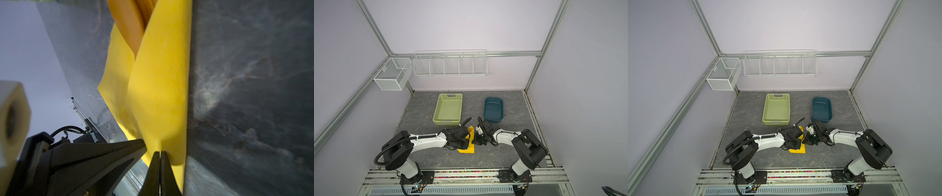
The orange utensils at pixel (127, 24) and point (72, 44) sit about 228 mm from each other.
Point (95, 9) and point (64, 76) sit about 553 mm from each other.
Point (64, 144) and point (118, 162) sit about 52 mm from each other.
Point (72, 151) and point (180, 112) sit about 102 mm from each other.
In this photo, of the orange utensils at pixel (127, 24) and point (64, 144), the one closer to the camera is the orange utensils at pixel (127, 24).
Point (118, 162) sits 110 mm from the camera.
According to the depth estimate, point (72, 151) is 103 mm from the camera.
